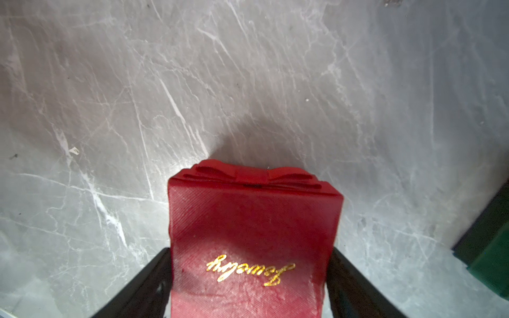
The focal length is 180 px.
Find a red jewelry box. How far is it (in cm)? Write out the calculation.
Pixel: (253, 221)
Edges: (170, 238), (334, 238)
Apparent size = 334 - 170 = 164 px
True size ~ 8.4 cm
Distance from the camera = focal length * true size / apparent size = 180 * 8.4 / 164 = 9.2 cm
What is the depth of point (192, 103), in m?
0.128
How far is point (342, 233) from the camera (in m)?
0.141
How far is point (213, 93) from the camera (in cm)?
12.6
